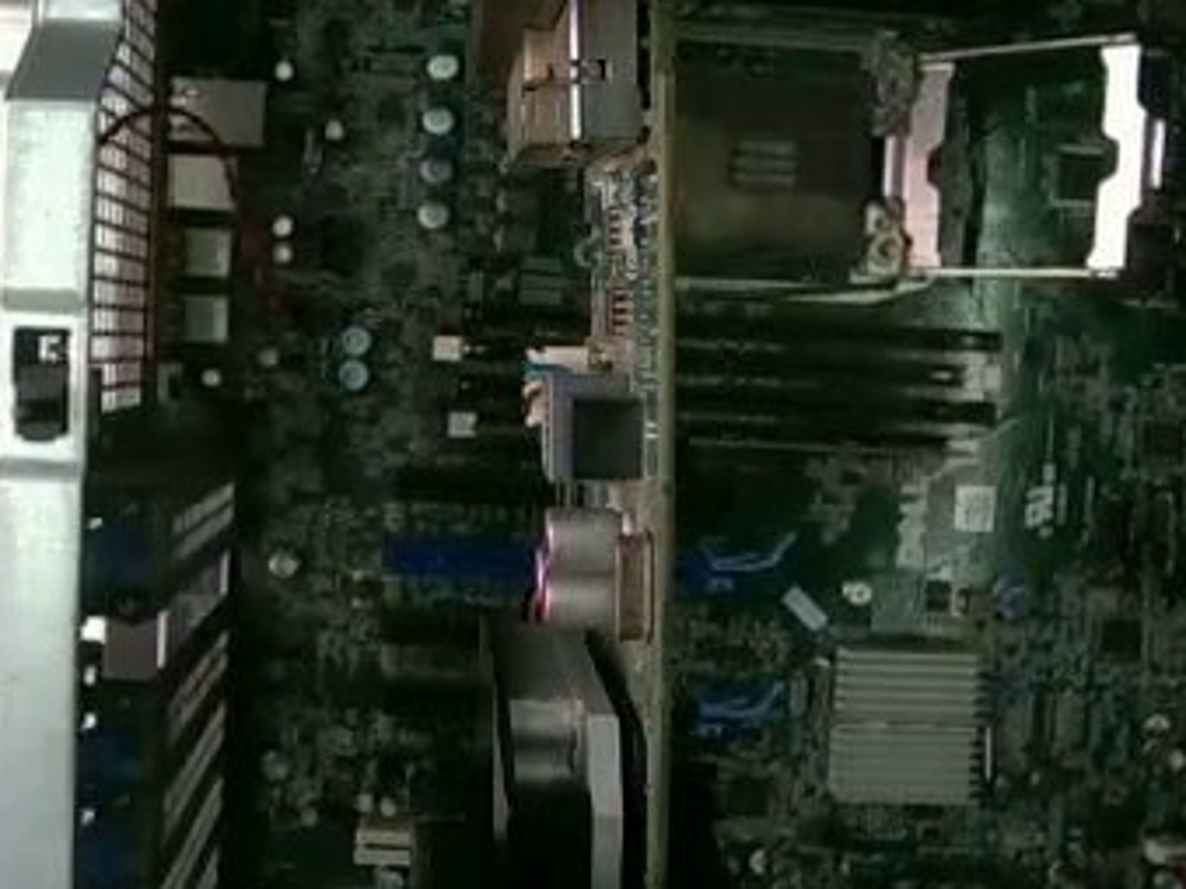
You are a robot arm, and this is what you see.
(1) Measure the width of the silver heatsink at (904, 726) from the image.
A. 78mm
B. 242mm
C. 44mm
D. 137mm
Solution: C
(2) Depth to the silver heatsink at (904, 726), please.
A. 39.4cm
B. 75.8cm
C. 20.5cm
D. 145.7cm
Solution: A
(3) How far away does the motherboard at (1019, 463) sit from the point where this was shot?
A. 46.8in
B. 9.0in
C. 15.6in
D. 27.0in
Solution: C
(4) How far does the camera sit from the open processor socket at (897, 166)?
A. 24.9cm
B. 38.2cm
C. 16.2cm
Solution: B
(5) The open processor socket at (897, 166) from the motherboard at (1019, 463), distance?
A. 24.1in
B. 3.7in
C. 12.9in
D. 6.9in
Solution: B
